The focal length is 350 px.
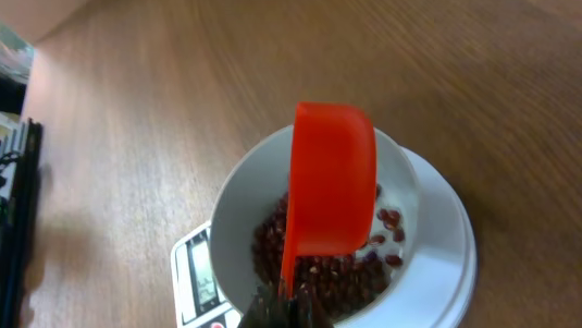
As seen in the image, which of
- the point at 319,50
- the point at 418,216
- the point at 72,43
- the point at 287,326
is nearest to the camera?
the point at 287,326

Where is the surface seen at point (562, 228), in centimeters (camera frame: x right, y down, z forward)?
(16.1, 3.8, 20.5)

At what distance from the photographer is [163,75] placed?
19.45 inches

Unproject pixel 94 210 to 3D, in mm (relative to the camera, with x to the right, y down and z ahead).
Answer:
(-232, 55, 412)

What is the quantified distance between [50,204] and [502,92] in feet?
1.724

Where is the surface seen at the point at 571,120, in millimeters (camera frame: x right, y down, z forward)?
(187, -29, 234)

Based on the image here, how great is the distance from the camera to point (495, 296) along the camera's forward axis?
0.202 metres

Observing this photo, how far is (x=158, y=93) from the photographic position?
477 mm

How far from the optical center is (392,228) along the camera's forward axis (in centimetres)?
20.3

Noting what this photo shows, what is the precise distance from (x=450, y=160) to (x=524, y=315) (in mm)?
108

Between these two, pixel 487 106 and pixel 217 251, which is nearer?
pixel 217 251

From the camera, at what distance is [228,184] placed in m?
0.219

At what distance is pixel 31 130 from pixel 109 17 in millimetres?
275

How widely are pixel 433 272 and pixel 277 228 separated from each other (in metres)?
0.096

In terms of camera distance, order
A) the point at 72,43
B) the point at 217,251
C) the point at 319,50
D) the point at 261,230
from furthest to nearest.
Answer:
the point at 72,43
the point at 319,50
the point at 261,230
the point at 217,251

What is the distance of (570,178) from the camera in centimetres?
21.7

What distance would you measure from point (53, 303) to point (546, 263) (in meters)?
0.440

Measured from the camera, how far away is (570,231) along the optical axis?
203 mm

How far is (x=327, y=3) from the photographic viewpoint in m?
0.412

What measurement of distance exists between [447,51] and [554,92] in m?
0.089

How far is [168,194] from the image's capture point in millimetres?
370

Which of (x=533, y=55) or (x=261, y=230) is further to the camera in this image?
(x=533, y=55)

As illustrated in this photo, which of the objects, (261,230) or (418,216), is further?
(261,230)
